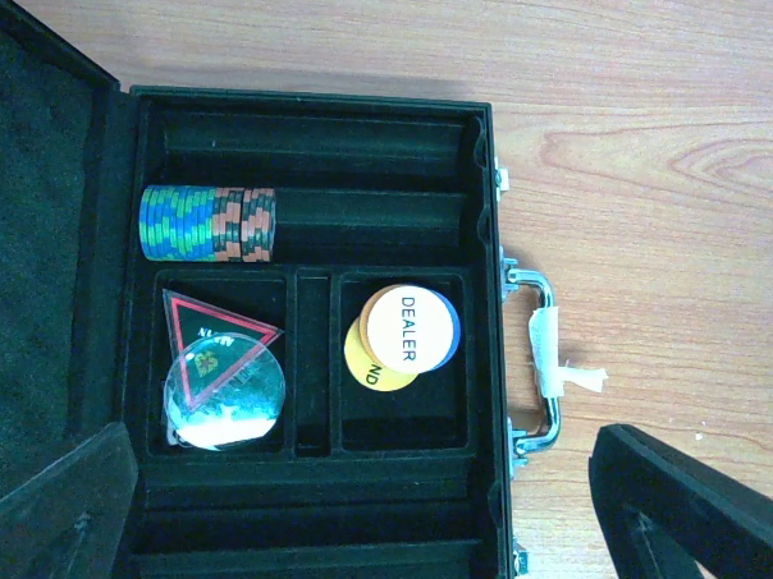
Left/right offset of the white DEALER disc at (408, 326) with respect to the end effector (centimetres)? Reply in plain English.
Roughly 2.5 cm right.

How much space is there between your fingertips and the silver handle at (536, 362) (centimetres)? Reply in plain English.
Looks like 22.7 cm.

Which direction, left or right, aligns the end effector with the dark triangular token at (216, 334)? Reply in plain English.
I'd say left.

How far are you from the yellow disc at (366, 364)? Measure from the fingertips. Answer in centimetres. Reply in plain English.
approx 18.4 cm

